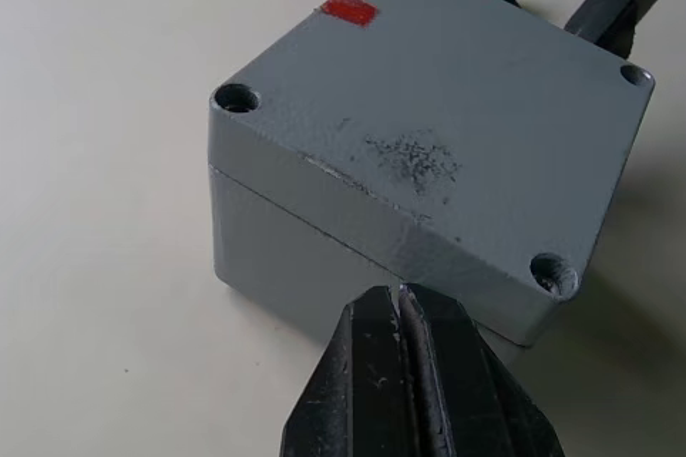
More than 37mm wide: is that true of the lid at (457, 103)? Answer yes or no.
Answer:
Yes.
